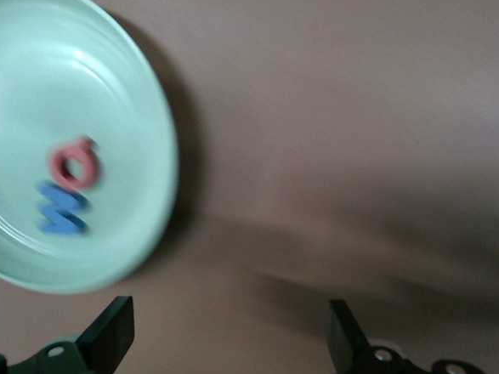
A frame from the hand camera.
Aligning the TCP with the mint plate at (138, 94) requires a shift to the left.
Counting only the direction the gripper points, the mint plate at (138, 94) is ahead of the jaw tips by 5.3 cm.
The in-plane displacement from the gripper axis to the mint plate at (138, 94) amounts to 6.1 cm left and 11.8 cm up.
